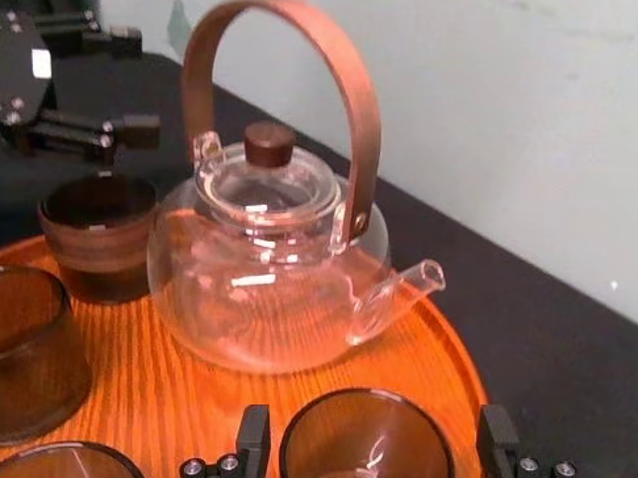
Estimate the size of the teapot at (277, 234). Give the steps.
Physical span ≈ 18.8 cm
Endpoints: (198, 25), (326, 361)
Span in the image = √((326 − 198)² + (361 − 25)²) = 360 px
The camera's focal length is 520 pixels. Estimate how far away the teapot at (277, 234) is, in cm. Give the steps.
Depth = focal length × physical span ÷ span in the image = 520 × 18.8 ÷ 360 = 27.2 cm
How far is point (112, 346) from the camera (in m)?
0.302
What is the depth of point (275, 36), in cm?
57.0
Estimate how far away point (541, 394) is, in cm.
30.9
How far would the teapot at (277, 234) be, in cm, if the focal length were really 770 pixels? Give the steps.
Depth = focal length × physical span ÷ span in the image = 770 × 18.8 ÷ 360 = 40.2 cm
